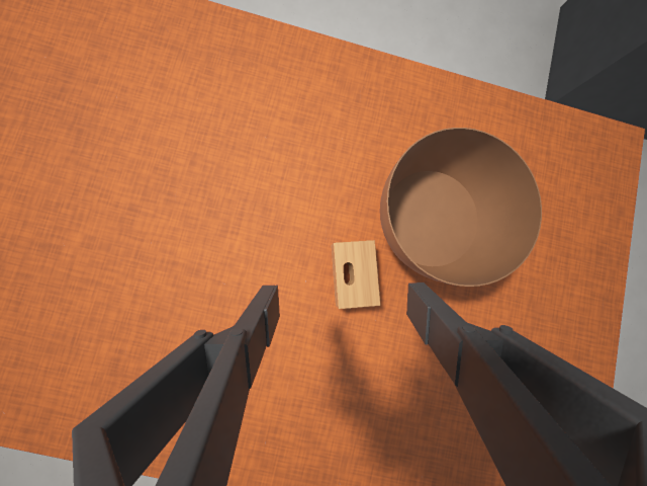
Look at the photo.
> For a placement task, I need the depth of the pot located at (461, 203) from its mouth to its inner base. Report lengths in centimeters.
6.9 cm
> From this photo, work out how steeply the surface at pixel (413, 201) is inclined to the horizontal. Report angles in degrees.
0°
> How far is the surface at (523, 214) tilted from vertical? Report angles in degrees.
6°
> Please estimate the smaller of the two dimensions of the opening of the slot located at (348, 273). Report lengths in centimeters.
1.1 cm
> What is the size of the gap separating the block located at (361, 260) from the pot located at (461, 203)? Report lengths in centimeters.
1.1 cm
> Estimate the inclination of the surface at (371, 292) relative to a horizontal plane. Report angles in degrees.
0°
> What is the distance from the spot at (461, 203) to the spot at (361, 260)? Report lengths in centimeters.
15.2 cm
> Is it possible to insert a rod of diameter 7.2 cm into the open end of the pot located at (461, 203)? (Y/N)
Y
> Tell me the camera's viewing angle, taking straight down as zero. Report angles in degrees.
7°
